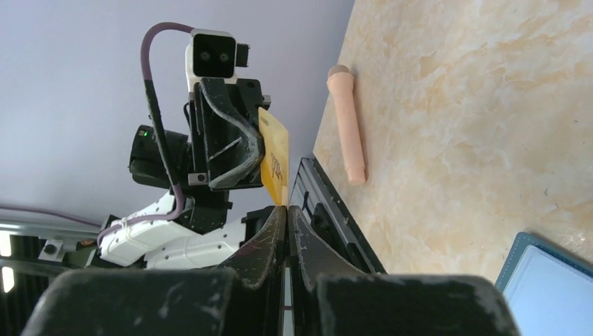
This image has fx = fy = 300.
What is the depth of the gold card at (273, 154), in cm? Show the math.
Physical span ≈ 5.1 cm
Opposite edges: (273, 117), (273, 201)
Apparent span = 201 - 117 = 84 px
Depth = focal length · physical span / apparent span = 300 · 5.1 / 84 = 18.2 cm
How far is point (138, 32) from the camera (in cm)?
61.9
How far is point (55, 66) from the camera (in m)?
0.615
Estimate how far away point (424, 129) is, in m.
0.346
